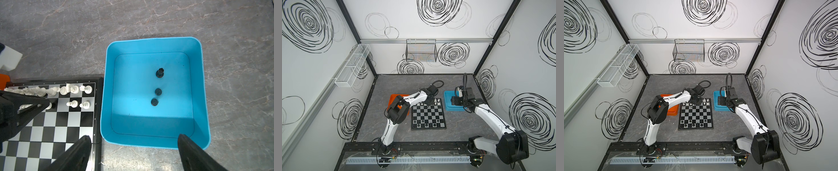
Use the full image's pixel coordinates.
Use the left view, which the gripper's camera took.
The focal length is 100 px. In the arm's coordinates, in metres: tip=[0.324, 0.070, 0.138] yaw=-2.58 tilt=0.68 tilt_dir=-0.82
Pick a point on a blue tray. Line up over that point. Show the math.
Blue tray: pixel (148, 42)
Going straight down, the gripper lands at: (141, 120)
Error right in the image: about 0.020 m
Error up in the image: about 0.150 m
Image right, in the arm's axes = (cos(yaw), sin(yaw)) = (cos(-2.58), sin(-2.58)) = (-0.846, -0.533)
Image up, in the arm's axes = (-sin(yaw), cos(yaw)) = (0.533, -0.846)
Move = error right * image right + error up * image up = 0.020 * (-0.846, -0.533) + 0.150 * (0.533, -0.846) = (0.063, -0.138) m
New position = tip + move = (0.324, 0.070) + (0.063, -0.138) = (0.387, -0.068) m
Length of the move = sqrt(0.063^2 + (-0.138)^2) = 0.152 m
Lined up already (within 0.02 m)? 0.152 >= 0.02, so no
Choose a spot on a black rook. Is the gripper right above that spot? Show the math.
Black rook: pixel (160, 73)
Going straight down, the gripper lands at: (141, 120)
Error right in the image: about 0.044 m
Error up in the image: about 0.095 m
Image right, in the arm's axes = (cos(yaw), sin(yaw)) = (cos(-2.58), sin(-2.58)) = (-0.846, -0.533)
Image up, in the arm's axes = (-sin(yaw), cos(yaw)) = (0.533, -0.846)
Move = error right * image right + error up * image up = 0.044 * (-0.846, -0.533) + 0.095 * (0.533, -0.846) = (0.013, -0.104) m
New position = tip + move = (0.324, 0.070) + (0.013, -0.104) = (0.337, -0.034) m
Length of the move = sqrt(0.013^2 + (-0.104)^2) = 0.105 m
Lined up (within 0.02 m)? 0.105 >= 0.02, so no
